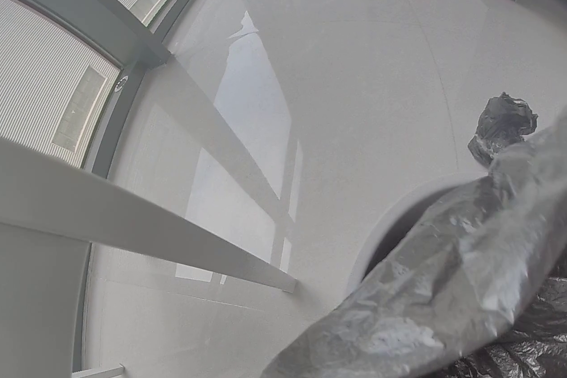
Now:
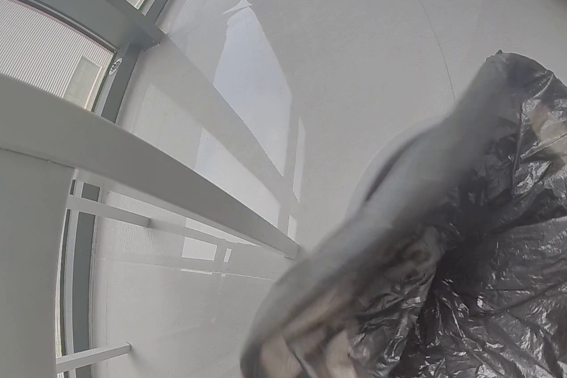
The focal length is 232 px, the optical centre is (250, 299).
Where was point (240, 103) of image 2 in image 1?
[239, 128]
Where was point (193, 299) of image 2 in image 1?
[188, 323]
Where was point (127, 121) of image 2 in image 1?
[131, 138]
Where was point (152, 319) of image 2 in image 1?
[145, 340]
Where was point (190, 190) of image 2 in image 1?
[193, 242]
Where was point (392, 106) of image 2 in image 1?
[390, 137]
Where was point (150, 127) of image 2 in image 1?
[149, 146]
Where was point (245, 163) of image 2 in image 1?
[242, 189]
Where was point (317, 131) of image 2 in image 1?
[315, 161]
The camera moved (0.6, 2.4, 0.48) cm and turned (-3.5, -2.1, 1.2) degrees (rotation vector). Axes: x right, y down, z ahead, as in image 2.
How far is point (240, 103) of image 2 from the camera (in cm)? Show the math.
Same point in image 1: (239, 128)
Lens distortion: too large to triangulate
Estimated depth ≈ 40.8 cm
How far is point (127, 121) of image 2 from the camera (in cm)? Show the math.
Same point in image 1: (131, 138)
Lens distortion: too large to triangulate
Estimated depth ≈ 54.9 cm
